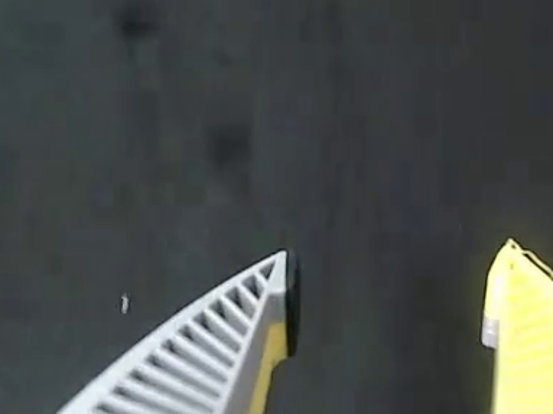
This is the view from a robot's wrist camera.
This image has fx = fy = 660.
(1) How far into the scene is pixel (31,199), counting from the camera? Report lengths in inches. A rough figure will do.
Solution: 8 in
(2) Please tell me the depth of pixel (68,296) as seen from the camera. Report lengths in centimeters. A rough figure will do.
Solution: 19 cm
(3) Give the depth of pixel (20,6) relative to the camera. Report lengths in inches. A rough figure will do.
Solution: 9 in
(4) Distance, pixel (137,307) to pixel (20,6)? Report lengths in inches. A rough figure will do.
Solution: 5 in
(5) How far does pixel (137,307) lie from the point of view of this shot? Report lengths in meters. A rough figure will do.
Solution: 0.18 m
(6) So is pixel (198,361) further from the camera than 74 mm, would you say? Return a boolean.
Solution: true
